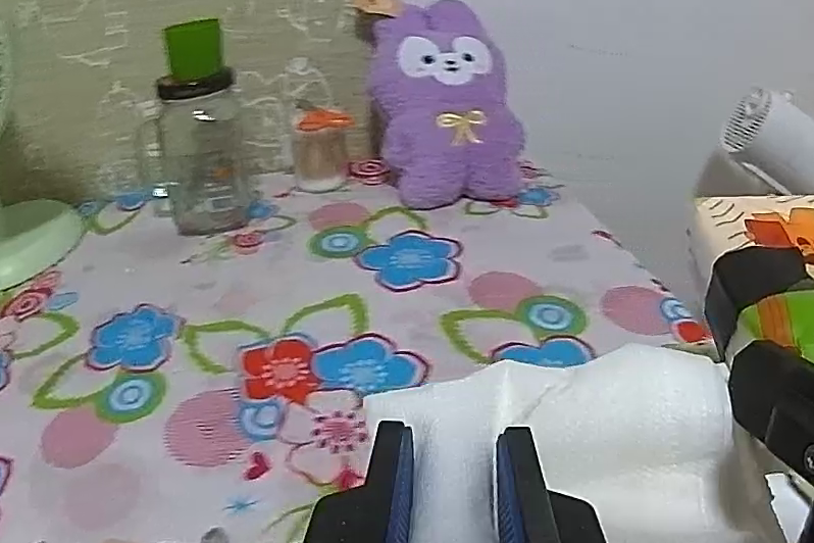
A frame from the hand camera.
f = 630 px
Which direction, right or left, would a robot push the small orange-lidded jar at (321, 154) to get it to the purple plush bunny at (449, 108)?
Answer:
right
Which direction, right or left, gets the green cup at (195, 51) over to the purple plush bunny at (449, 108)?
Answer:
right
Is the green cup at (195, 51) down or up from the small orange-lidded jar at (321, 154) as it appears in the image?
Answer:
up
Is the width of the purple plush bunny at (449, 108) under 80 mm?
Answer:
nope
